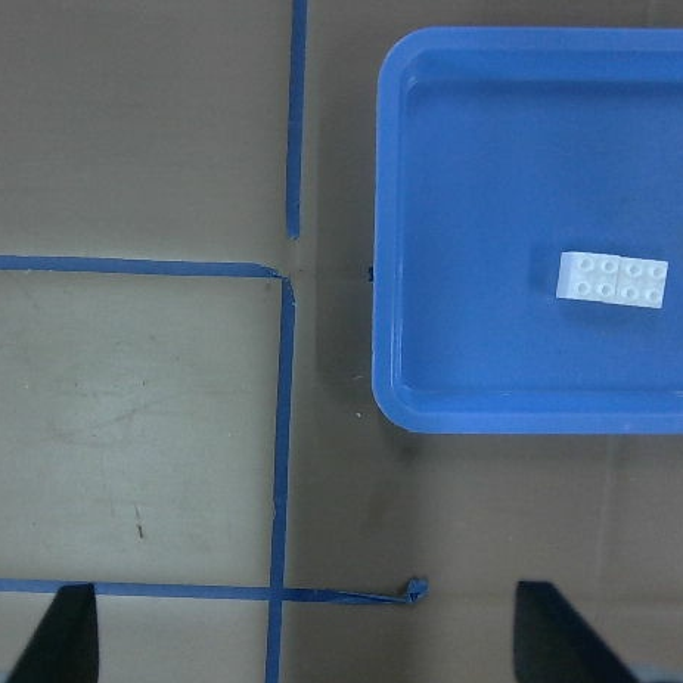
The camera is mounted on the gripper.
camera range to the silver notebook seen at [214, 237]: Not in this picture.
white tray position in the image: Not found.
pixel of the blocks: [614, 278]
tray pixel: [400, 403]
